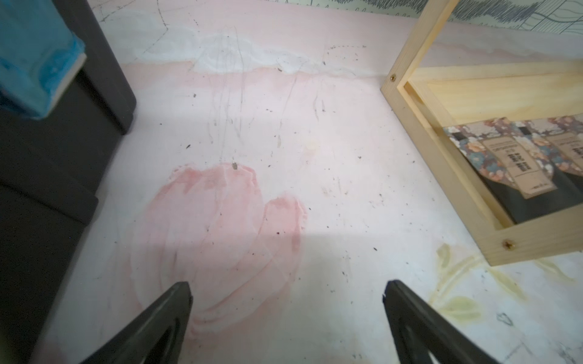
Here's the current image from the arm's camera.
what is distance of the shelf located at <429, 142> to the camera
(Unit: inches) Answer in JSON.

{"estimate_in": 7.1}

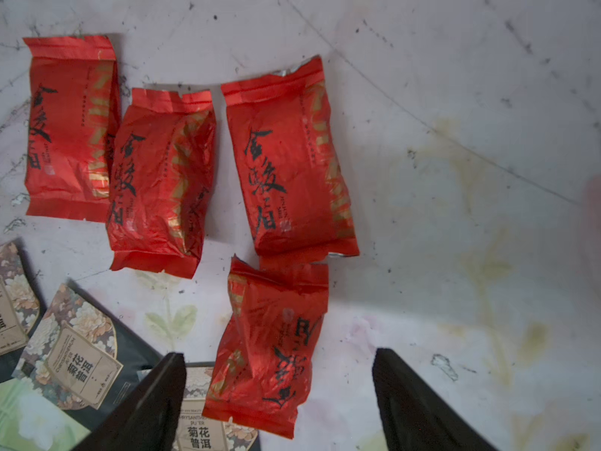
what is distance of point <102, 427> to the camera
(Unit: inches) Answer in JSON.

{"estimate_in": 2.2}

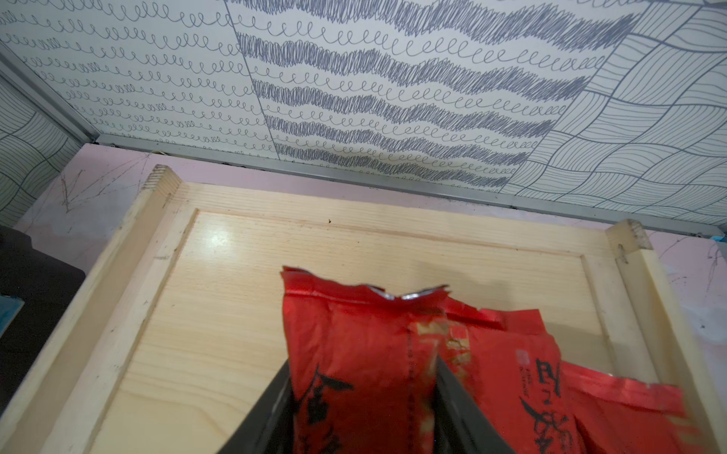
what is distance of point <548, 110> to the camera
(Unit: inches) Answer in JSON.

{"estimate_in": 12.6}

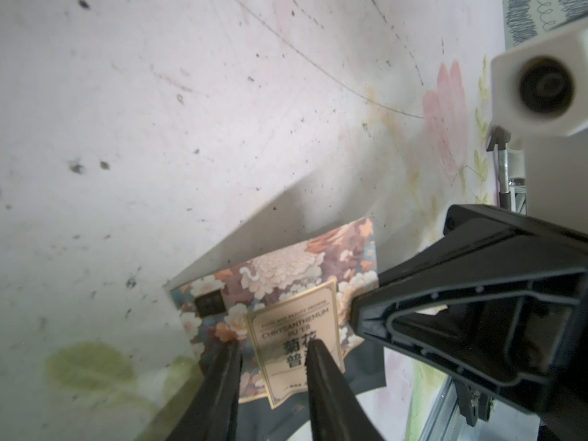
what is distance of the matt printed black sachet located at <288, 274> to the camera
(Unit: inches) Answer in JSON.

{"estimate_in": 3.7}

